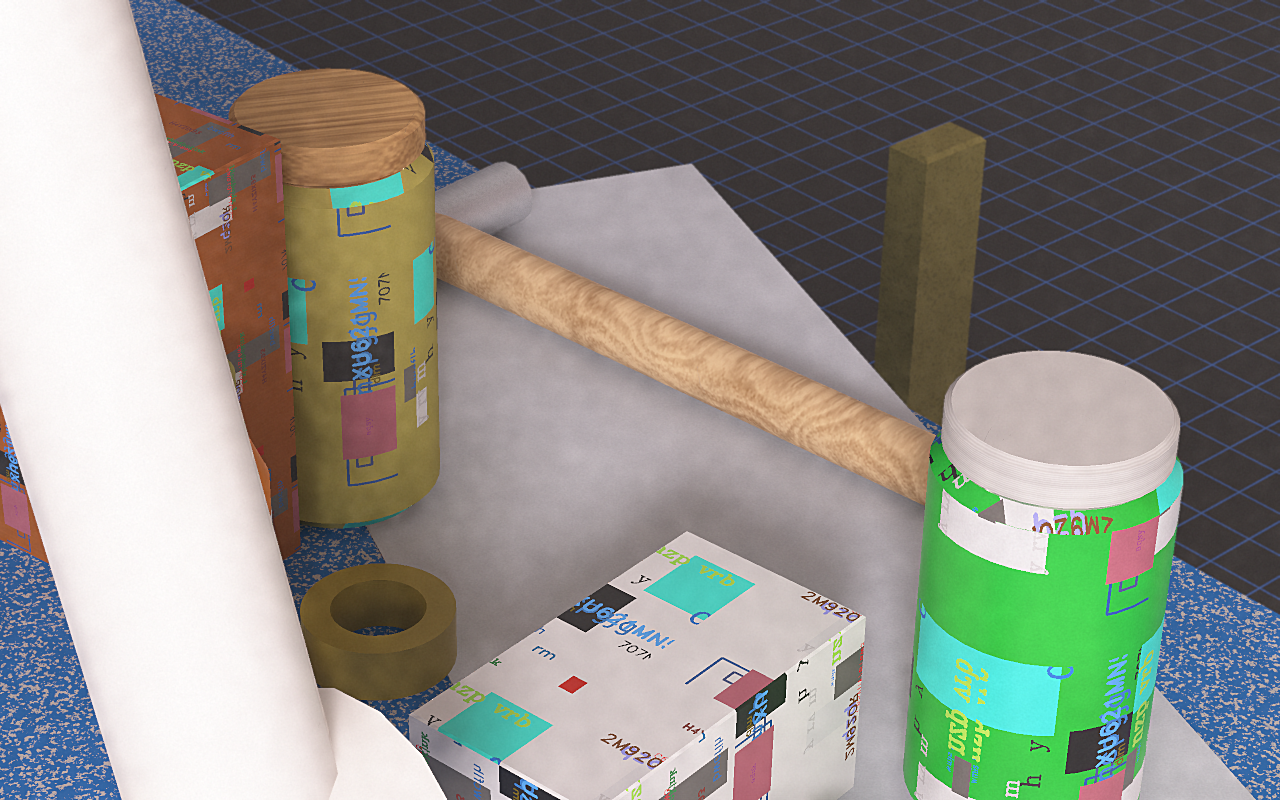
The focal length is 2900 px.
Of the two, the jar near [357, 288] and the spot at pixel [973, 574], the farther is the jar near [357, 288].
Comparing how far the spot at pixel [974, 707] and the hammer near [663, 339] are from the camera, the farther is the hammer near [663, 339].
The estimated distance from the jar near [357, 288] to the hammer near [663, 339] is 167 millimeters.
The depth of the spot at pixel [438, 161] exceeds that of the spot at pixel [405, 624] by 306 millimeters.
